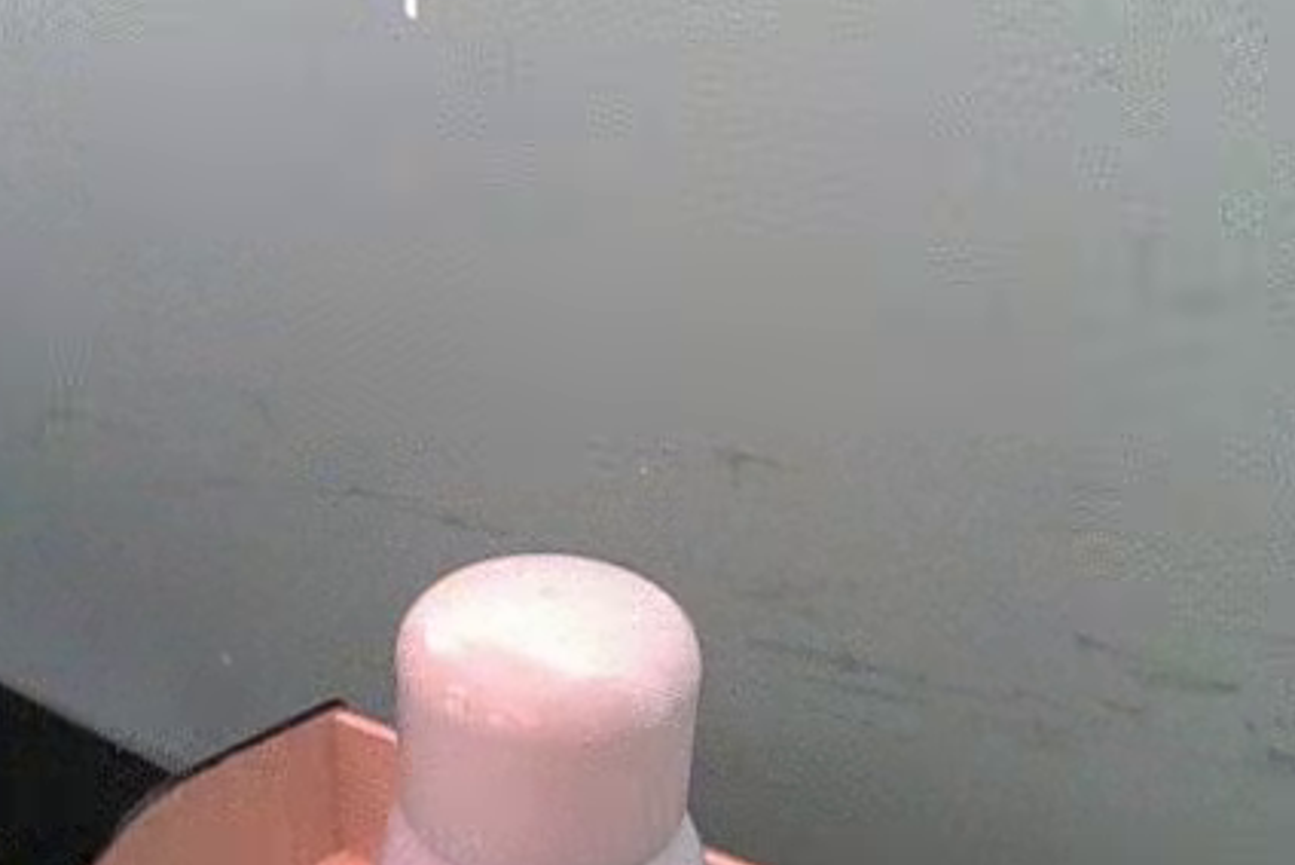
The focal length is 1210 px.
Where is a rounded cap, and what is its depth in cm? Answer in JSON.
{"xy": [551, 670], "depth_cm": 11.8}
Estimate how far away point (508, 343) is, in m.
0.421
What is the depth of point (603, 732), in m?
0.118
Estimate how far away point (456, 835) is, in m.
0.127
